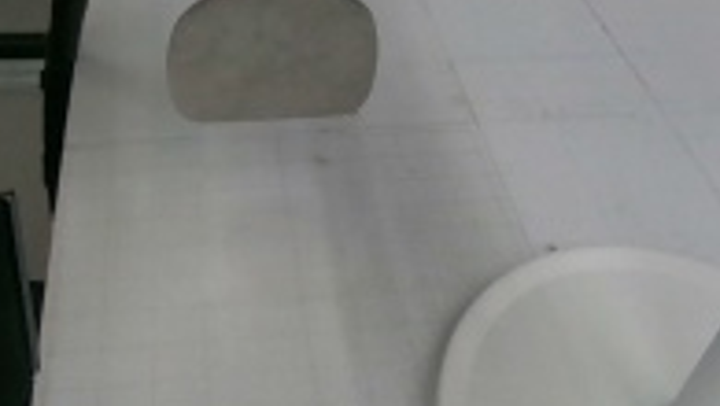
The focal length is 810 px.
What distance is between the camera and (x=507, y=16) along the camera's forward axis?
0.590m

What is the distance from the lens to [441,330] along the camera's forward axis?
1.269 ft

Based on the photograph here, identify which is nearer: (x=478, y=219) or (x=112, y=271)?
(x=112, y=271)

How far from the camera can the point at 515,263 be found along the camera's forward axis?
42.2cm

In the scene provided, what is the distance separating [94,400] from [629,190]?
1.024ft

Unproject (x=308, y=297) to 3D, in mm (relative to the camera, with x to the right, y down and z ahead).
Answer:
(-26, 46, 393)

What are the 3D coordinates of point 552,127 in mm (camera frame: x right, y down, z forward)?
(119, -47, 505)

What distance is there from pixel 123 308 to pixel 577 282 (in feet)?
0.725

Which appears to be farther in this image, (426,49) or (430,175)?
(426,49)

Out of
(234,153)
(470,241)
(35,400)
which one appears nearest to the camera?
(35,400)

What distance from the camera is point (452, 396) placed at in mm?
350

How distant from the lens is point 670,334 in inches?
15.19

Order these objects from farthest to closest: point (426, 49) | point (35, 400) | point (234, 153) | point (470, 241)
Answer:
1. point (426, 49)
2. point (234, 153)
3. point (470, 241)
4. point (35, 400)

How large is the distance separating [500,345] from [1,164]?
116.9cm

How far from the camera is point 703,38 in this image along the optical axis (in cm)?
59.2

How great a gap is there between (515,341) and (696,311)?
95 mm

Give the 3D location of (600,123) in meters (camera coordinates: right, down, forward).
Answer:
(0.150, -0.050, 0.511)

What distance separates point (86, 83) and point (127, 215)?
0.120 metres

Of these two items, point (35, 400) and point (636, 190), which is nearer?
point (35, 400)

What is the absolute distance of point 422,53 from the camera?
54.8 cm

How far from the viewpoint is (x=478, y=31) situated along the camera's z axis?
573 mm

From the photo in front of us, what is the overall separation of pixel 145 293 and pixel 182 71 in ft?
0.372

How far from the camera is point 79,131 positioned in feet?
1.512
